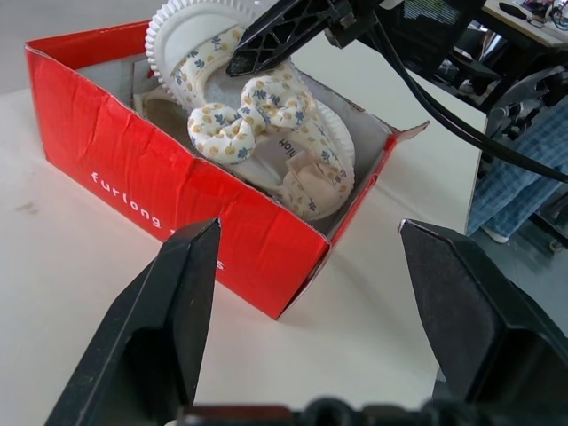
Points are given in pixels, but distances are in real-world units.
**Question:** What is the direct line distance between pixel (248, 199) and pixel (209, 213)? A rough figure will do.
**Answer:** Around 3 centimeters.

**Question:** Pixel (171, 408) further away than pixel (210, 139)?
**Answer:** No.

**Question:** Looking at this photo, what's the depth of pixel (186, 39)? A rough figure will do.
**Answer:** Around 20 centimeters.

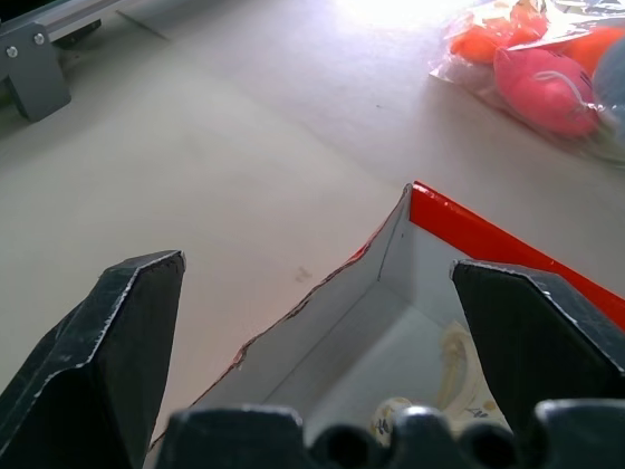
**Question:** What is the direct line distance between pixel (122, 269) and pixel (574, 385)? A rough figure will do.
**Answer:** Around 7 centimeters.

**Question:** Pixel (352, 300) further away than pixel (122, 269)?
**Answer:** Yes.

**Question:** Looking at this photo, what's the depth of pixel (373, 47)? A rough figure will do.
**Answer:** Around 45 centimeters.

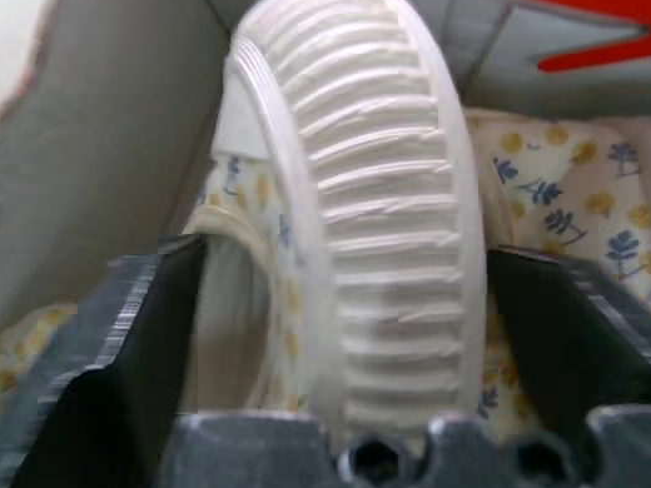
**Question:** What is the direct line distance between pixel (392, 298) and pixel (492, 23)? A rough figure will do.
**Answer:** Around 8 centimeters.

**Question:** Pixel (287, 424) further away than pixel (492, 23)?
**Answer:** No.

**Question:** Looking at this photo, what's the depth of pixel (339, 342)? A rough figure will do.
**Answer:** Around 7 centimeters.

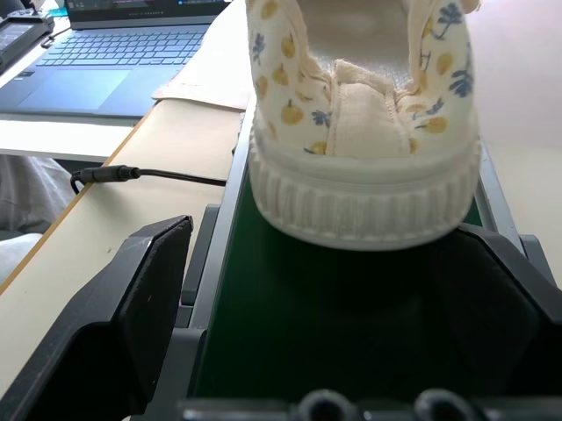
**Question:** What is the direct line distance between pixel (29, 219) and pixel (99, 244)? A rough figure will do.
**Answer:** Around 68 centimeters.

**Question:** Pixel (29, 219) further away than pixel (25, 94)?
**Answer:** Yes.

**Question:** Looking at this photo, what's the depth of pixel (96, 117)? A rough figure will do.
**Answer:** Around 42 centimeters.

